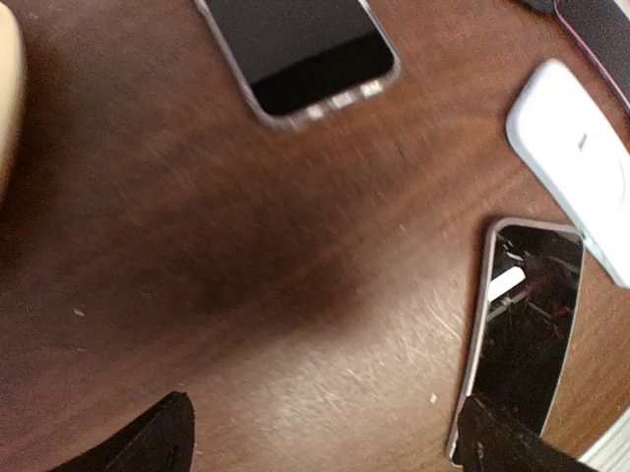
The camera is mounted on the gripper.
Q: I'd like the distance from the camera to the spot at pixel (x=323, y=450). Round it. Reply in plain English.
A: The distance between the lens and the spot at pixel (x=323, y=450) is 16 cm.
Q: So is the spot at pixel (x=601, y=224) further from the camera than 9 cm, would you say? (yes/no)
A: Yes
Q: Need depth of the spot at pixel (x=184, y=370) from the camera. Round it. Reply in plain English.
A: The depth of the spot at pixel (x=184, y=370) is 15 cm.
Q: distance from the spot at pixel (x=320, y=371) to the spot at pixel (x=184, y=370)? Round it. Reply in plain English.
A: The 3D distance between the spot at pixel (x=320, y=371) and the spot at pixel (x=184, y=370) comes to 7 cm.
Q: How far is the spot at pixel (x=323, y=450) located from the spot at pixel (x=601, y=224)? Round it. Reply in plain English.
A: Straight-line distance, the spot at pixel (x=323, y=450) to the spot at pixel (x=601, y=224): 21 cm.
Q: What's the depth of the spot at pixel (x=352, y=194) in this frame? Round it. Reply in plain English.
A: The z-distance from the camera to the spot at pixel (x=352, y=194) is 15 cm.
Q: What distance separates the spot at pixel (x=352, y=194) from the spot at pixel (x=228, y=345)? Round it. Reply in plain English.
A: The vector from the spot at pixel (x=352, y=194) to the spot at pixel (x=228, y=345) has a length of 9 cm.
